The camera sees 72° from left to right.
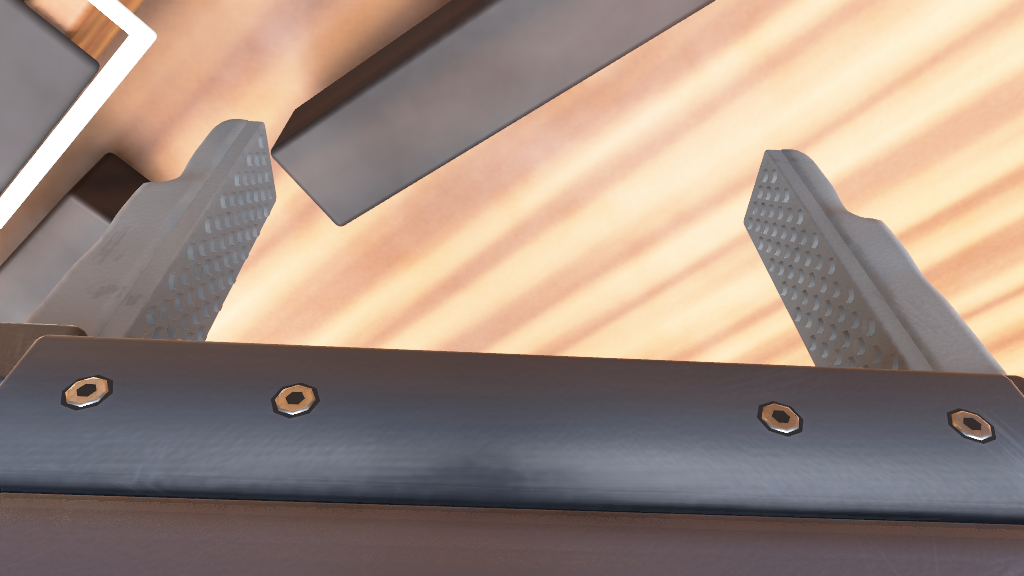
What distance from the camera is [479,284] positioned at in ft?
0.896

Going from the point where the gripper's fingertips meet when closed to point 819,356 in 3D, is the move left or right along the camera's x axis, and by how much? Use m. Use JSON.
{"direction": "right", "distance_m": 0.056}

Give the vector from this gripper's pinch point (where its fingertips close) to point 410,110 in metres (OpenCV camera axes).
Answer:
(-0.028, -0.021, 0.023)

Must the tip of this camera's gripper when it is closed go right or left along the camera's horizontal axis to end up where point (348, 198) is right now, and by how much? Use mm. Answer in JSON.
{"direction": "left", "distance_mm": 48}

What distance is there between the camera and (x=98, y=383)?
71mm

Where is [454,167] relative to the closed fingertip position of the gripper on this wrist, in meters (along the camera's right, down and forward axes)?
(-0.021, -0.015, 0.080)

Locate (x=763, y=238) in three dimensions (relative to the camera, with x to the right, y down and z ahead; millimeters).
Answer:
(56, -11, 157)

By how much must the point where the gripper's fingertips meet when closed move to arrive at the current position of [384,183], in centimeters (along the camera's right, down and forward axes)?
(-3.7, -0.3, 3.6)

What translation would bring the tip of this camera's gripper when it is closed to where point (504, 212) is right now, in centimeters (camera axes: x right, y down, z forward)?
(-0.4, -0.1, 9.2)

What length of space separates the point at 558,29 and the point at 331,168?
72 mm

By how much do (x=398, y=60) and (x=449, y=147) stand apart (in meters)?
0.026

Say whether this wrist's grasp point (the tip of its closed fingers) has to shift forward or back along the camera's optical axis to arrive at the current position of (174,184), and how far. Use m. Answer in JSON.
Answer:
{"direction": "back", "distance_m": 0.034}

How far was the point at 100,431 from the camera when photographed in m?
0.067

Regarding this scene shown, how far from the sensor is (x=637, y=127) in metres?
0.234

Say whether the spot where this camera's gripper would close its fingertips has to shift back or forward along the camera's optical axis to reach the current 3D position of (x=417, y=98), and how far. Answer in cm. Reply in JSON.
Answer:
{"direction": "forward", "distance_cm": 2.1}

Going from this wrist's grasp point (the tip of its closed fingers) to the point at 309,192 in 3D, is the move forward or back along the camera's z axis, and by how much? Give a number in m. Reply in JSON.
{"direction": "forward", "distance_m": 0.038}

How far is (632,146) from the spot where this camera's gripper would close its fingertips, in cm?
8.9

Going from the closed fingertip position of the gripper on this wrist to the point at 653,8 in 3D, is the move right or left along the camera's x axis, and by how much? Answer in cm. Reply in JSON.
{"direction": "right", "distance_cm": 3.3}

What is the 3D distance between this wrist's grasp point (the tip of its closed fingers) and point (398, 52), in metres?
0.054
